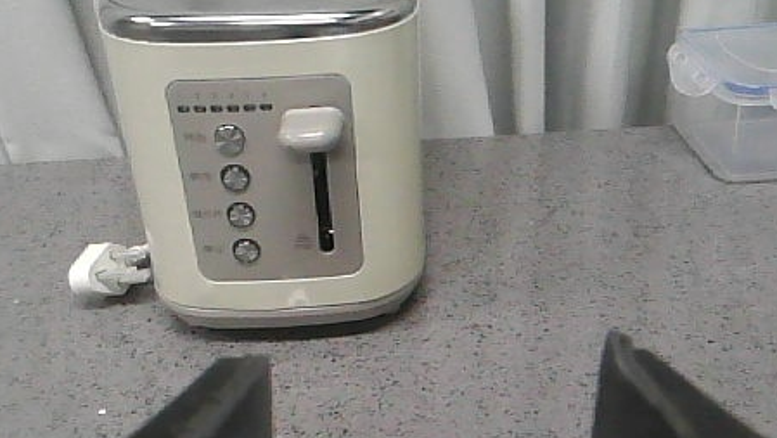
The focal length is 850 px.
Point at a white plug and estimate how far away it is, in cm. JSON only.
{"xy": [99, 269], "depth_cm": 48.5}
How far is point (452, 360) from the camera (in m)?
0.44
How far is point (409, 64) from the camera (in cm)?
40.7
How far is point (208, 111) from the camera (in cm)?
38.8
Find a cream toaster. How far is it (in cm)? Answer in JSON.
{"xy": [279, 127], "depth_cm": 39.2}
